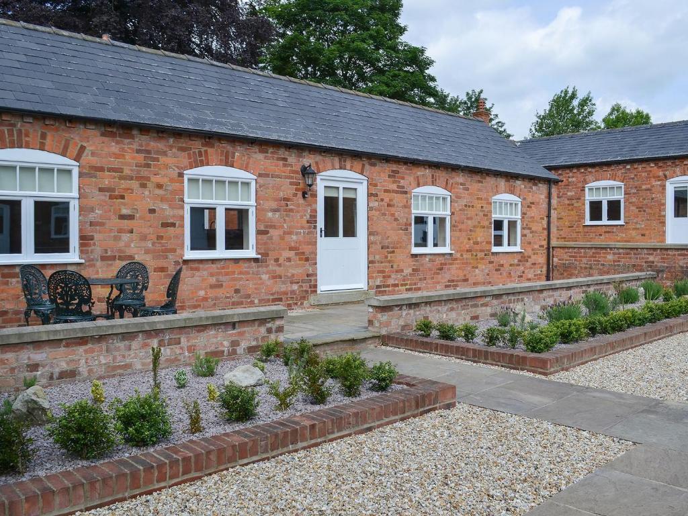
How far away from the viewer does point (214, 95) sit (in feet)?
37.7

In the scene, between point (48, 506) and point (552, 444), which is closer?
point (48, 506)

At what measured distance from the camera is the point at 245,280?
35.4 ft

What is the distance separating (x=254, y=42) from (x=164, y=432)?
21269 mm

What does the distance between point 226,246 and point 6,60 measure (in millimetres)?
4468

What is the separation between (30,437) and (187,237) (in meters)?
6.29

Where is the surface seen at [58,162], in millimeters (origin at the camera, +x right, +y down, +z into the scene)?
(-4192, -1404, 8758)

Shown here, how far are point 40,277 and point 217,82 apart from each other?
5.95 meters

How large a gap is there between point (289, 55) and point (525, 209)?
60.5ft

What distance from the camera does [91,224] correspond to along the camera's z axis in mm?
9102

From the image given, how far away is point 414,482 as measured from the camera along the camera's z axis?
12.8ft

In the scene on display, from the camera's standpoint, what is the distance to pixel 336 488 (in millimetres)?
3814

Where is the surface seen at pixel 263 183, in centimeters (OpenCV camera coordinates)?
(-148, -137, 1098)

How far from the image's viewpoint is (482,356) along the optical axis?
7562 millimetres

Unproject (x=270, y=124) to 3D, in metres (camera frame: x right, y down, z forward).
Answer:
(-1.41, -2.55, 11.41)

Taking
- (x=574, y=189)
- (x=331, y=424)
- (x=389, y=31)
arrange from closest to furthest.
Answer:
1. (x=331, y=424)
2. (x=574, y=189)
3. (x=389, y=31)

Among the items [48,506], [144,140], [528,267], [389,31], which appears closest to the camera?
[48,506]

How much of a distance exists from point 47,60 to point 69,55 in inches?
20.7

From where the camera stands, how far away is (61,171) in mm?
8875

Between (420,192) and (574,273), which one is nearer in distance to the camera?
(420,192)

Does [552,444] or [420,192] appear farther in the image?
[420,192]

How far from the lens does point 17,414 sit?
14.9ft

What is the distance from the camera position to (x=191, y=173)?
33.1 ft
